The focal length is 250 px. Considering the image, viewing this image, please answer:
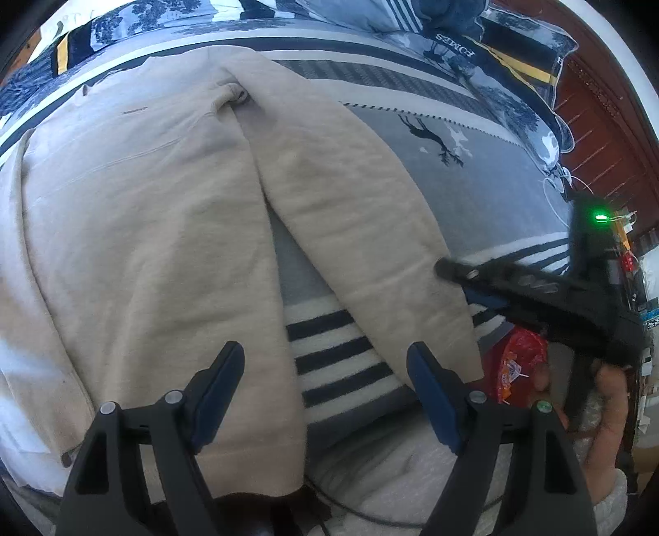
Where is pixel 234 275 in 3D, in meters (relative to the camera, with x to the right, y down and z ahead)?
(-0.053, -0.001, 0.142)

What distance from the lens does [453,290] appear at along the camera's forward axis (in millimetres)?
174

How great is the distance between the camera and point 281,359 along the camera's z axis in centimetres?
13.6

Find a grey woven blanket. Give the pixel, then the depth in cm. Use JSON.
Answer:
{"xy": [486, 194], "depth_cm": 24.2}

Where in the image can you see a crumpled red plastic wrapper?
(515, 363)

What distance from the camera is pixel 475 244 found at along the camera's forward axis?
0.682ft

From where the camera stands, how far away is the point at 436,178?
0.733 ft

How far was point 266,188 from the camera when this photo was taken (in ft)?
0.540

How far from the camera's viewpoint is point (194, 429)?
6.0 centimetres

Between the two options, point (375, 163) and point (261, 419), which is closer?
point (261, 419)

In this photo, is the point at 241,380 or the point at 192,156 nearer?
the point at 241,380

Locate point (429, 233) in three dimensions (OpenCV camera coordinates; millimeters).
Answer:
(79, -33, 181)

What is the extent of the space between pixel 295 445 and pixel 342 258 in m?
0.120

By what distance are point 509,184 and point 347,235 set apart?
0.938 feet

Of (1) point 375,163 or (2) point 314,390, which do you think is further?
(1) point 375,163

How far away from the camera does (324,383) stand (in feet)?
0.470

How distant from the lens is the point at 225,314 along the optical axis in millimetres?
134

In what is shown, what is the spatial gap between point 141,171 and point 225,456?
0.203m

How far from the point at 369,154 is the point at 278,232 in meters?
0.099
